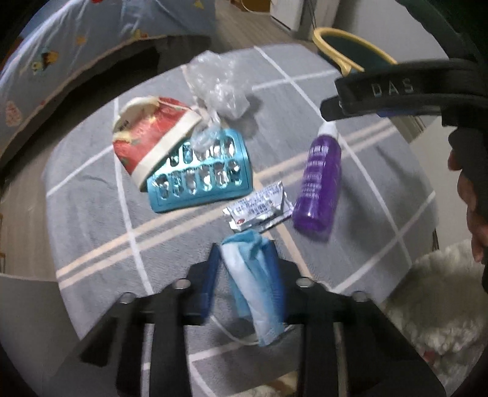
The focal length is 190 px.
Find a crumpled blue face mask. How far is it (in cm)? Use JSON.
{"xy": [259, 281], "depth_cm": 10.9}
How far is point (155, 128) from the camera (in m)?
0.165
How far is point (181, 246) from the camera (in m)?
0.153
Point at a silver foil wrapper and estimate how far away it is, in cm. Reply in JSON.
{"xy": [259, 211], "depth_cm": 15.4}
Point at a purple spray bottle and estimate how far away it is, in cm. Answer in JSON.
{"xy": [319, 183], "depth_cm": 14.4}
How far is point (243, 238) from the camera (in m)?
0.122
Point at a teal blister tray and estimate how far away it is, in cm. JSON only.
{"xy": [201, 174], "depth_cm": 16.3}
